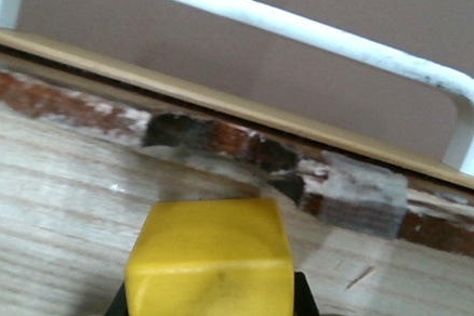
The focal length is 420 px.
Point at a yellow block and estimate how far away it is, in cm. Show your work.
Position in the image: (211, 270)
Endpoints: (127, 298), (292, 298)
Apparent size = 292 - 127 = 165 px
Physical size: about 4.9 cm
Depth = focal length * physical size / apparent size = 420 * 4.9 / 165 = 12.5 cm
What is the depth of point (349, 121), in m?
0.29
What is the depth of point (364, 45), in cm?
12.7
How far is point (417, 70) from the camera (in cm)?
12.7
